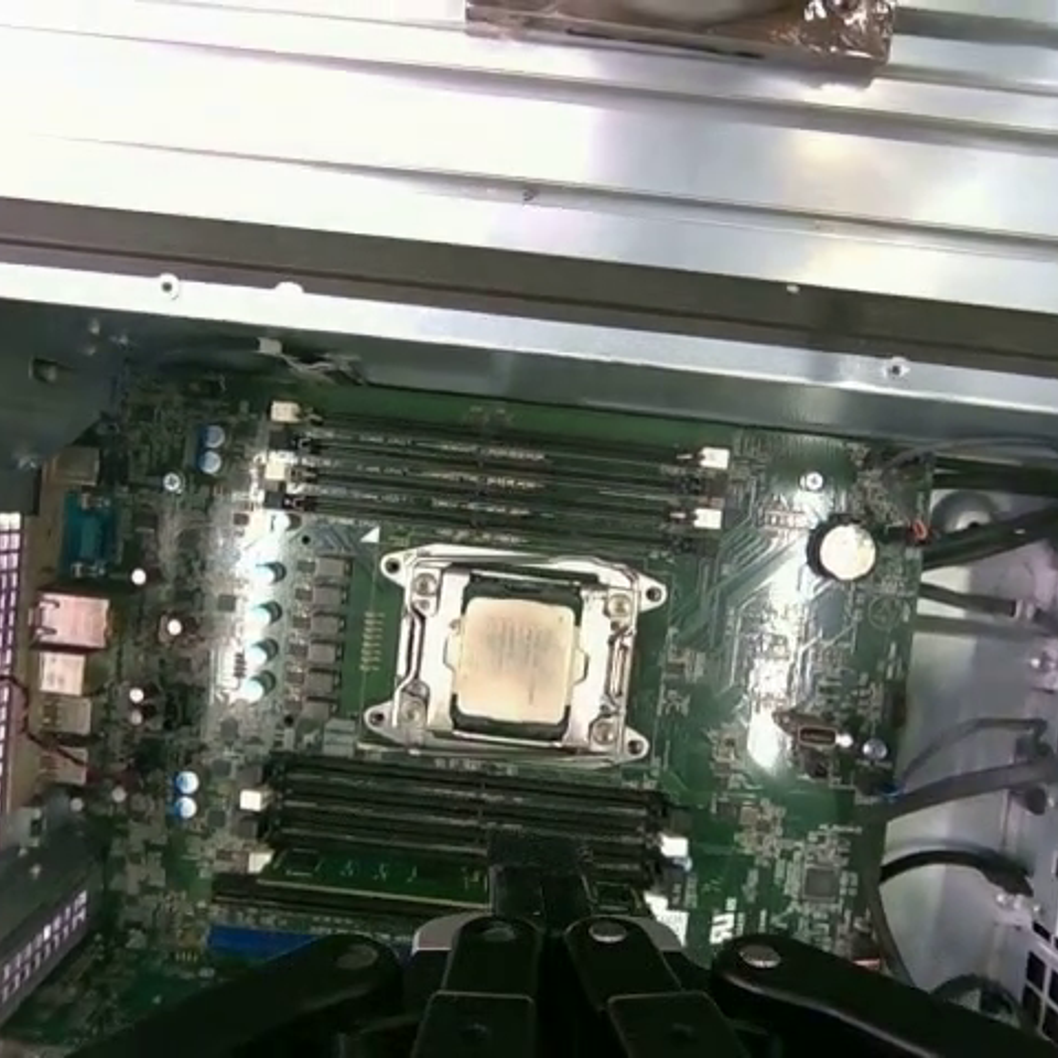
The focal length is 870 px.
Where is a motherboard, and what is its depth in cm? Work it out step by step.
Position in the image: (371, 633)
Opposite edges: (37, 699), (888, 753)
Apparent span = √((888 - 37)² + (753 - 699)²) = 853 px
Real span ≈ 30.9 cm
Distance = focal length × real span / apparent span = 870 × 30.9 / 853 = 31.5 cm
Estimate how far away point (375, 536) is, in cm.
32.0
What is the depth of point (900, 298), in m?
0.165
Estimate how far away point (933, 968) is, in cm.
34.1
